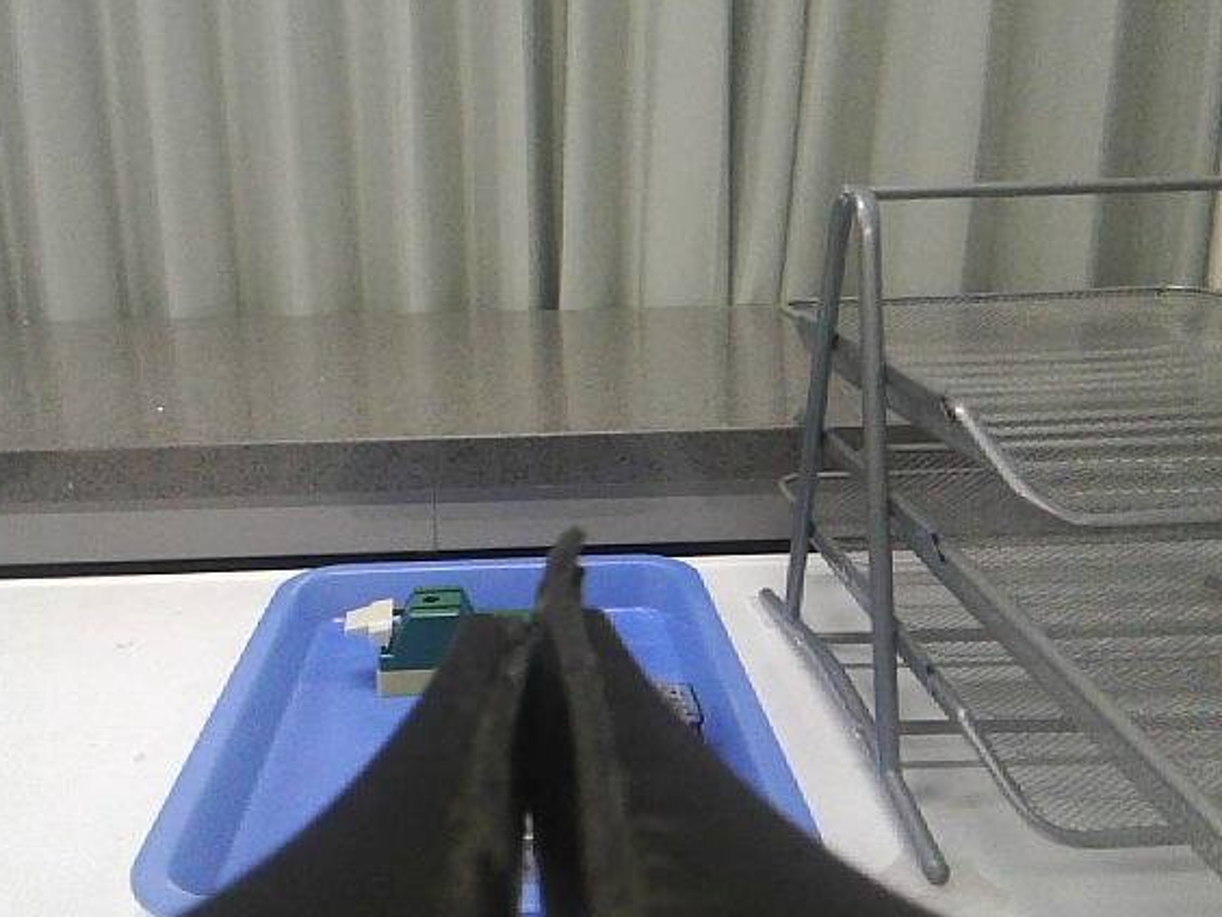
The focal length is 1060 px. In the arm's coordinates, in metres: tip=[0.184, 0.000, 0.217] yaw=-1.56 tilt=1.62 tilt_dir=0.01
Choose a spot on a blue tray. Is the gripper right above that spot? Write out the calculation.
Blue tray: pixel (271, 722)
Going straight down, the gripper lands: below the image
Error right in the image ≈ -0.108 m
Error up in the image ≈ 0.364 m
Image right, in the arm's axes = (cos(yaw), sin(yaw)) = (cos(-1.56), sin(-1.56)) = (0.011, -1.000)
Image up, in the arm's axes = (-sin(yaw), cos(yaw)) = (1.000, 0.011)
Move = error right · image right + error up · image up = -0.108 · (0.011, -1.000) + 0.364 · (1.000, 0.011) = (0.363, 0.112) m
New position = tip + move = (0.184, 0.000) + (0.363, 0.112) = (0.547, 0.112) m
Distance to move = √(0.363² + 0.112²) = 0.380 m
Lined up (within 0.02 m)? 0.380 ≥ 0.02, so no
